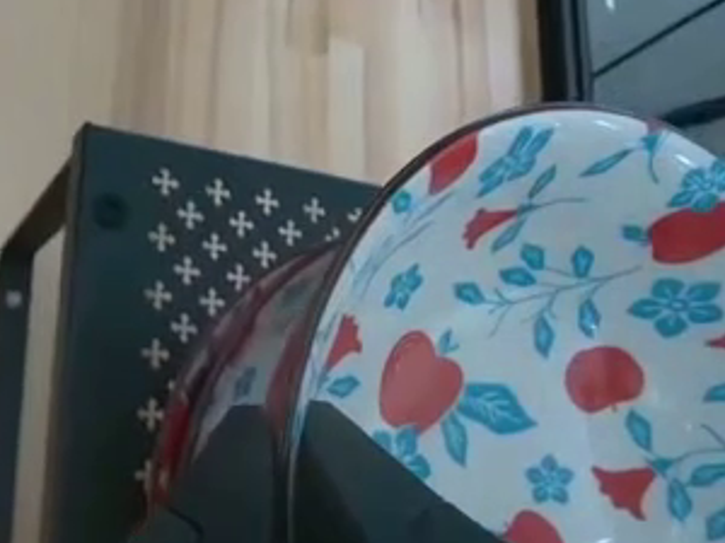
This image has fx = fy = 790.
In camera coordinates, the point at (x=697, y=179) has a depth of 151 millimeters.
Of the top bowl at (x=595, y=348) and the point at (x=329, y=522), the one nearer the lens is the point at (x=329, y=522).
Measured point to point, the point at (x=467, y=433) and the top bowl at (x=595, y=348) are 32 millimeters apart.
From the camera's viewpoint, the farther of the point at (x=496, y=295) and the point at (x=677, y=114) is the point at (x=677, y=114).
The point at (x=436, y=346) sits 150 millimeters from the camera.
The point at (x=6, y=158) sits 319 millimeters from the camera.
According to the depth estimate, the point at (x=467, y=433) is 153 millimeters from the camera.
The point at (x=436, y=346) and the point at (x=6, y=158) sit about 246 millimeters from each other.
